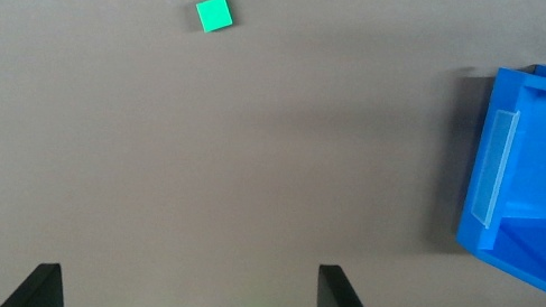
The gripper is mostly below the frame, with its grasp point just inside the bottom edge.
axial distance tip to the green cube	36.4 centimeters
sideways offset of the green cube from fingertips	0.7 centimeters to the right
